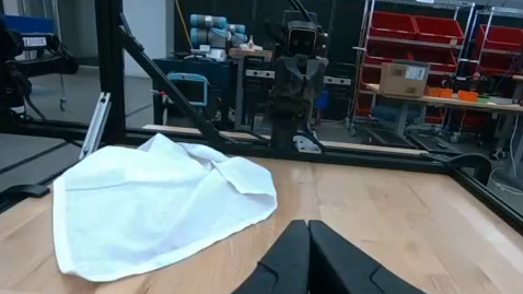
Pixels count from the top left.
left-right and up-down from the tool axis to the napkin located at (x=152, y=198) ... Left 0.170m, down 0.140m.
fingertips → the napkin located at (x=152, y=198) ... 0.397m.
